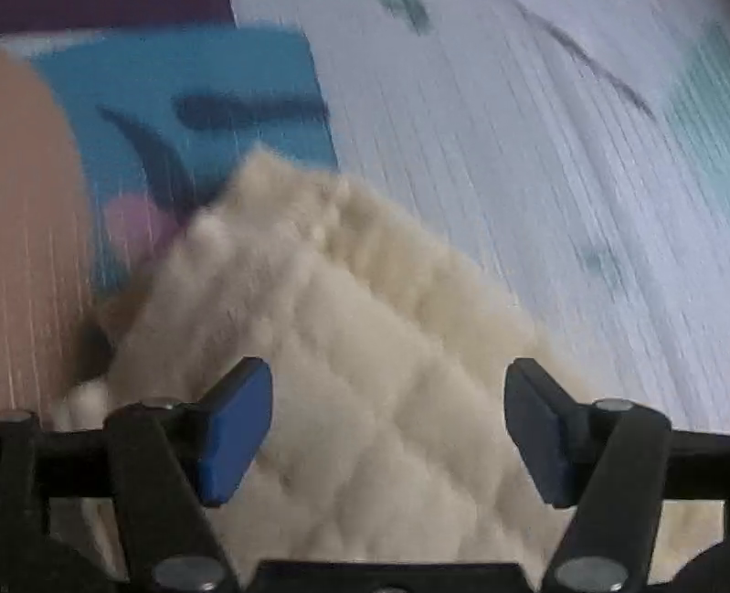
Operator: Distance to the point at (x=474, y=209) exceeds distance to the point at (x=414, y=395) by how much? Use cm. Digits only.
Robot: 6.7
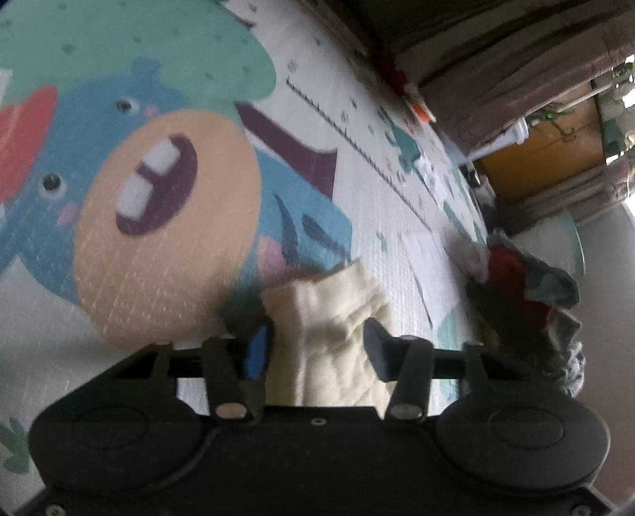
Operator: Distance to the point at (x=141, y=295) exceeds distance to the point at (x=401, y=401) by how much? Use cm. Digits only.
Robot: 5.9
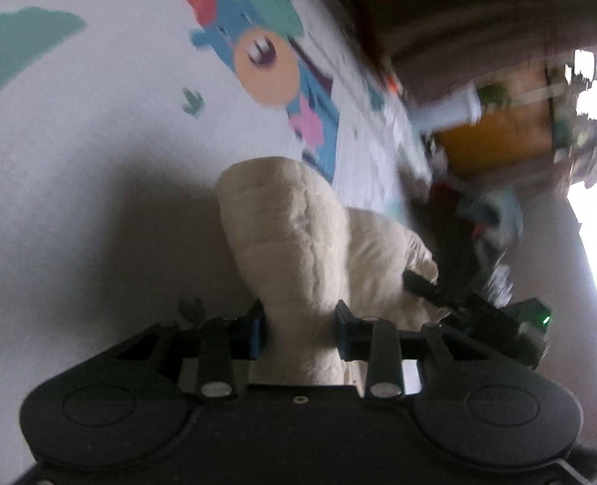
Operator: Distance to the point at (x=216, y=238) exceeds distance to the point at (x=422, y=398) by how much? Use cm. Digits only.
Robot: 13.4
